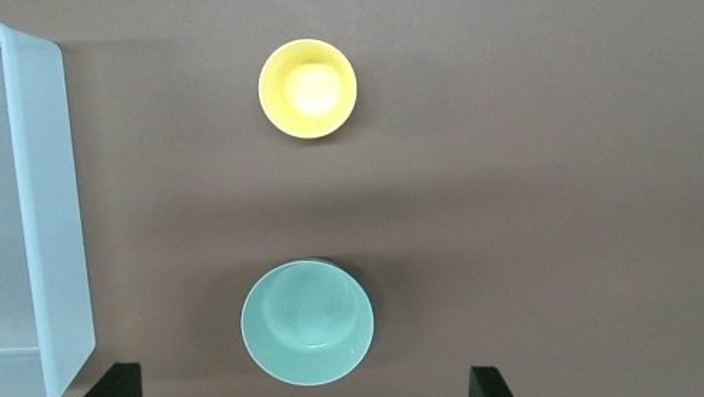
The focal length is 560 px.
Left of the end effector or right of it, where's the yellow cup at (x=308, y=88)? Left.
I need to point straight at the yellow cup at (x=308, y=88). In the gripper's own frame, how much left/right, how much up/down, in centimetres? Left 2.3 cm; up 10.2 cm.
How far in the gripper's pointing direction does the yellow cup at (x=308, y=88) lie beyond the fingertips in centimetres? 35.5 cm.
